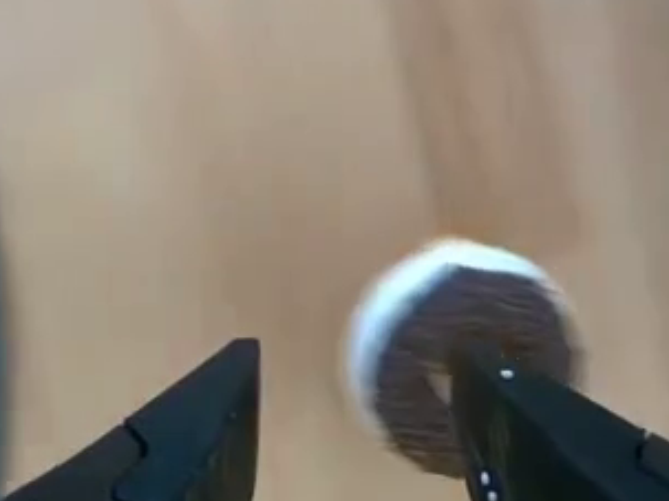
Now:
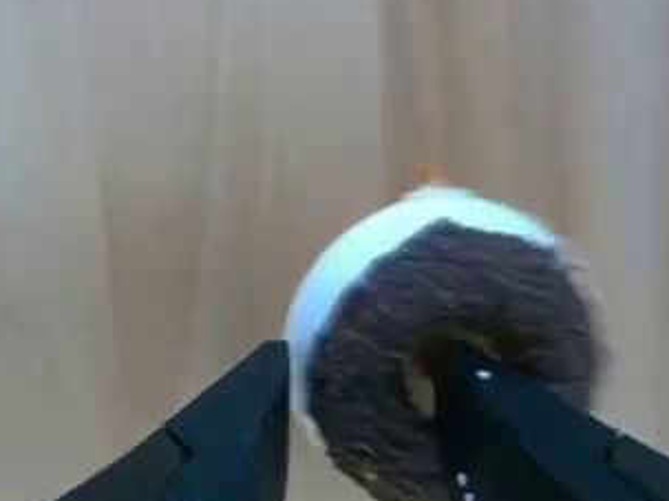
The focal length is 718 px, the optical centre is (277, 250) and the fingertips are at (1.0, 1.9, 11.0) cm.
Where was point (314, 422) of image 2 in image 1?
[377, 415]
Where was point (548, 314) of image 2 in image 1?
[536, 327]
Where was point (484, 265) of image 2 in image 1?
[486, 295]
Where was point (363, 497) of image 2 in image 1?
[413, 470]
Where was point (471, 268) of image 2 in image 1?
[476, 298]
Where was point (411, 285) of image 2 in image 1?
[433, 313]
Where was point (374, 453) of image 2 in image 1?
[418, 436]
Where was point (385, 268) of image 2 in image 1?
[413, 301]
